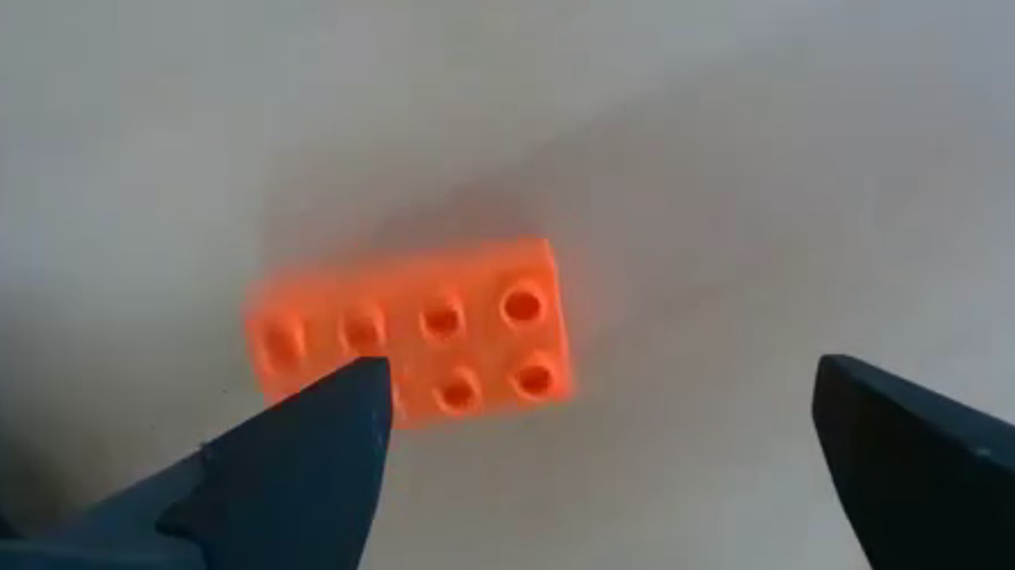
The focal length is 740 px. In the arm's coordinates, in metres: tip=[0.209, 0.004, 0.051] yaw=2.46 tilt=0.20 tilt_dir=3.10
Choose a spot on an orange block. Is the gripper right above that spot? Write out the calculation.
Orange block: at (416, 330)
Where the gripper would land: (541, 312)
Gap right in the image ≈ -0.025 m
Gap up in the image ≈ -0.004 m
Image right, in the arm's axes = (cos(yaw), sin(yaw)) = (cos(2.46), sin(2.46)) = (-0.777, 0.630)
Image up, in the arm's axes = (-sin(yaw), cos(yaw)) = (-0.630, -0.777)
Move = gap right × image right + gap up × image up = -0.025 × (-0.777, 0.630) + (-0.004) × (-0.630, -0.777) = (0.022, -0.013) m
New position = tip + move = (0.209, 0.004) + (0.022, -0.013) = (0.231, -0.009) m
Distance to move = √(0.022² + (-0.013)²) = 0.026 m
Lined up (within 0.02 m)? 0.026 ≥ 0.02, so no
